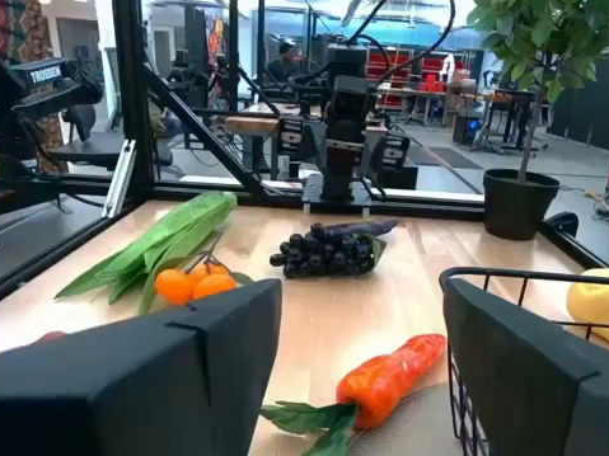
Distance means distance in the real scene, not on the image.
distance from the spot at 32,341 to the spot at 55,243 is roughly 22.9 cm
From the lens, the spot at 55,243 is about 58.4 cm away.
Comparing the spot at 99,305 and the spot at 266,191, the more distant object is the spot at 266,191.
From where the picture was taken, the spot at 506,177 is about 70.9 cm away.
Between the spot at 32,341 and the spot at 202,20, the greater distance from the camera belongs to the spot at 202,20.
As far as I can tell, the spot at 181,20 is 329.1 cm from the camera.
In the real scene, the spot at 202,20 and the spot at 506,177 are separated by 318.8 cm, point to point.
